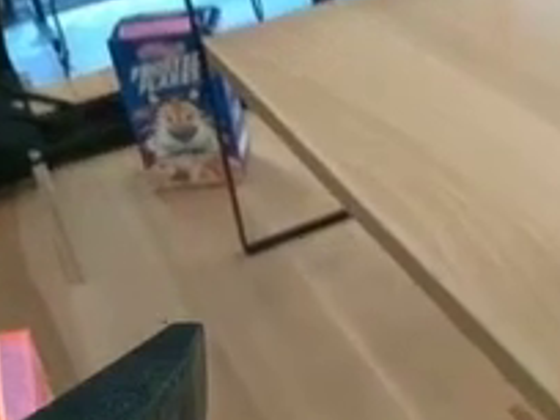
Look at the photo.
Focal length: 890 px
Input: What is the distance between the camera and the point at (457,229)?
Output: 12 inches.
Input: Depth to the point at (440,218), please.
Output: It's roughly 12 inches from the lens.
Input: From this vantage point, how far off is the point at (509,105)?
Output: Roughly 15 inches.
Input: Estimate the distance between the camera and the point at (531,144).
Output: 14 inches.
